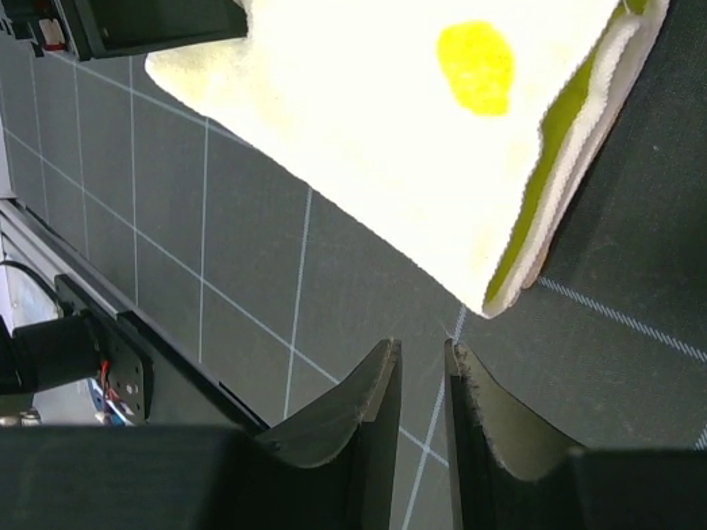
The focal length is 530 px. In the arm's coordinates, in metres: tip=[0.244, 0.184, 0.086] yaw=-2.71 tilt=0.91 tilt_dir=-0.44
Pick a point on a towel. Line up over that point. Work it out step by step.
Towel: at (445, 99)
Going straight down, the gripper lands at: (546, 303)
Gap right in the picture: about -0.034 m
Gap up in the picture: about 0.075 m
Picture right, in the arm's axes = (cos(yaw), sin(yaw)) = (cos(-2.71), sin(-2.71)) = (-0.908, -0.418)
Picture up, in the arm's axes = (-sin(yaw), cos(yaw)) = (0.418, -0.908)
Move = gap right * picture right + gap up * picture up = -0.034 * (-0.908, -0.418) + 0.075 * (0.418, -0.908) = (0.062, -0.054) m
Target = tip + move = (0.244, 0.184) + (0.062, -0.054) = (0.306, 0.130) m
Distance to move = sqrt(0.062^2 + (-0.054)^2) = 0.082 m
Lined up already (within 0.02 m)? 0.082 >= 0.02, so no
